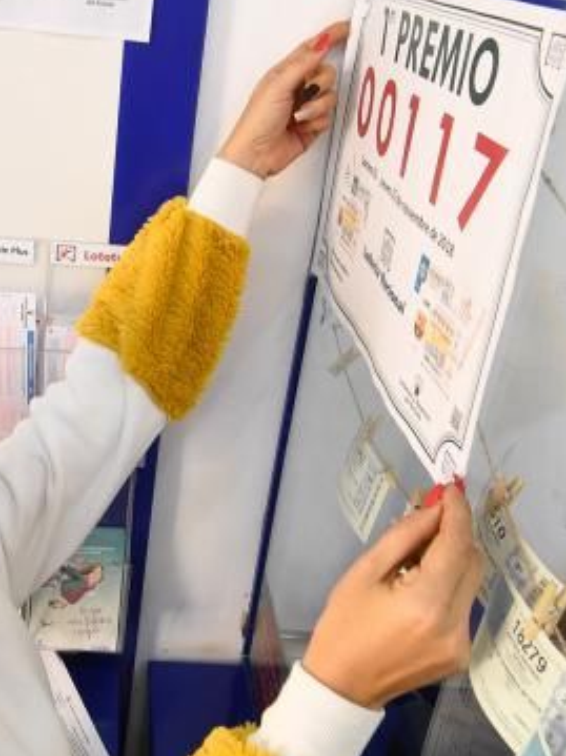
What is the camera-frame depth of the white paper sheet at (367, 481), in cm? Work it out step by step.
Opposite edges: (370, 419), (362, 543)
Real size across the view ≈ 13.3 cm
Size in pixels = √((370 - 362)² + (543 - 419)²) = 124 px
Focal length ≈ 930 px
Distance from the camera = focal length · real size / size in pixels = 930 · 13.3 / 124 = 99.8 cm
